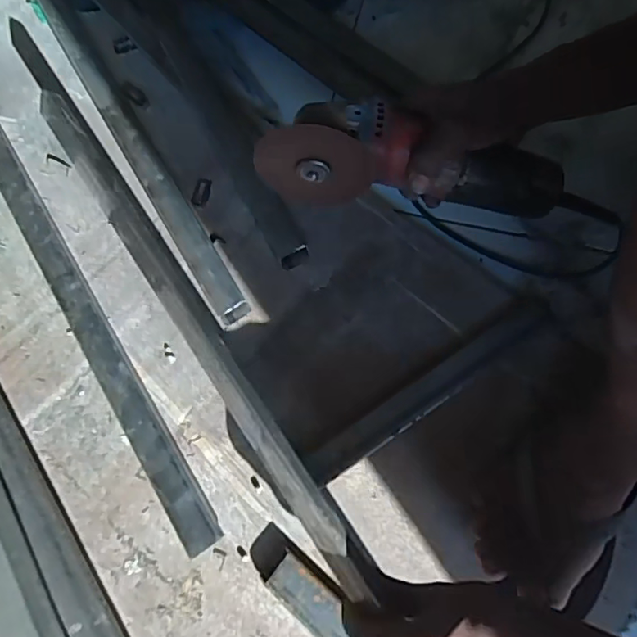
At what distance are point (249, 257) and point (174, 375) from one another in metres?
0.150

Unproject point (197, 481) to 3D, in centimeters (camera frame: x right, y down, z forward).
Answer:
(-11.7, 15.7, 54.7)

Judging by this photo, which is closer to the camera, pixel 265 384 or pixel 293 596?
pixel 293 596

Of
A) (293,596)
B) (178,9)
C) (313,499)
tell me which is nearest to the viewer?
(313,499)

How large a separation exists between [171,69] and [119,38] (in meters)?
0.129

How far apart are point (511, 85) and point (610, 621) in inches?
18.72

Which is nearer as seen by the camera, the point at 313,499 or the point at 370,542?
the point at 313,499

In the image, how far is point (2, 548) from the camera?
0.486m

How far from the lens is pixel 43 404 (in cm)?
58.0

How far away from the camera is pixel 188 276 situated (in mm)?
605

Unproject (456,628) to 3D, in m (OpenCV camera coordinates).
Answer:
(0.091, 0.200, 0.367)

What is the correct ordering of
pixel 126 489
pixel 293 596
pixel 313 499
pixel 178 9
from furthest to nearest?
pixel 178 9 → pixel 126 489 → pixel 293 596 → pixel 313 499

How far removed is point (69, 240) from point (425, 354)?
1.418 feet

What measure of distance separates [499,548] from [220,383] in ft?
0.895

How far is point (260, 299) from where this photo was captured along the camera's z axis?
23.14 inches

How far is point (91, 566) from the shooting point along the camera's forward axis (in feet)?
1.718

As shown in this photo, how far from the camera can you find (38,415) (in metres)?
0.577

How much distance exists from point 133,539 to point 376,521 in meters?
0.232

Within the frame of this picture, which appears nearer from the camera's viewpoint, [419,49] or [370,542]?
[370,542]

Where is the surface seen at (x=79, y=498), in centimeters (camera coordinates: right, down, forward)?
(-23.2, 17.2, 55.2)

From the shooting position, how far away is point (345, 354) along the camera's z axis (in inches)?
22.05

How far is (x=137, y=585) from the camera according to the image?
0.527m

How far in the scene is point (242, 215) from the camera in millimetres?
619
